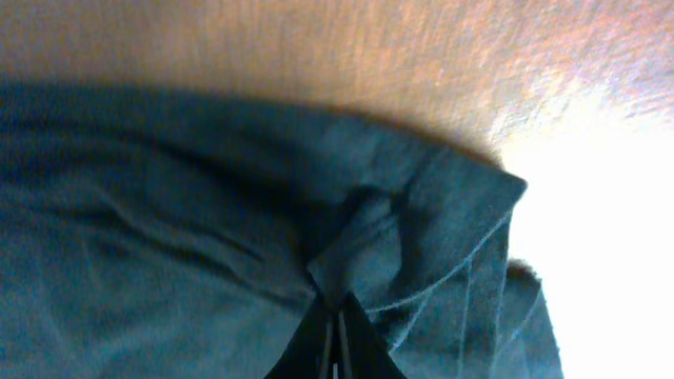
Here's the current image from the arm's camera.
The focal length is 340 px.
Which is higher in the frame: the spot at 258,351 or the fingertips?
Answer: the fingertips
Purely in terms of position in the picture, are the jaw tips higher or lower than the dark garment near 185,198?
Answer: lower
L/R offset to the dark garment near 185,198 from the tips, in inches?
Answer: left by 2.1 inches
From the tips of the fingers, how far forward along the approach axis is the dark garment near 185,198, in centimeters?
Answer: approximately 3.6 centimeters
